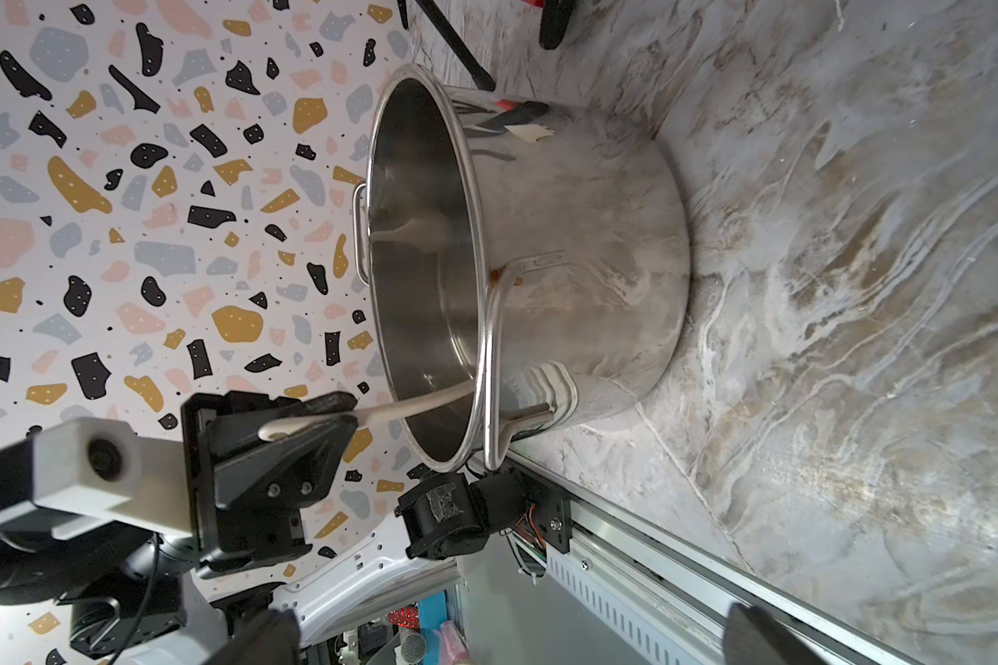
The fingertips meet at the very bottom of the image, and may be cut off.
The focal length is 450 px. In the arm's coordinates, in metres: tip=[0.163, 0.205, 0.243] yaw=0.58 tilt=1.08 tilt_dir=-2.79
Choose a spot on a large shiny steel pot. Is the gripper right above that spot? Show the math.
Large shiny steel pot: at (522, 229)
Going straight down, the gripper lands at: (976, 428)
Error right in the picture ≈ -0.149 m
Error up in the picture ≈ 0.080 m
Picture right, in the arm's axes = (cos(yaw), sin(yaw)) = (cos(0.58), sin(0.58)) = (0.836, 0.548)
Picture up, in the arm's axes = (-sin(yaw), cos(yaw)) = (-0.548, 0.836)
Move = error right · picture right + error up · picture up = -0.149 · (0.836, 0.548) + 0.080 · (-0.548, 0.836) = (-0.168, -0.015) m
Goal = tip + move = (0.163, 0.205) + (-0.168, -0.015) = (-0.005, 0.190) m
Length of the move = √((-0.168)² + (-0.015)²) = 0.169 m
Lined up (within 0.02 m)? 0.169 ≥ 0.02, so no
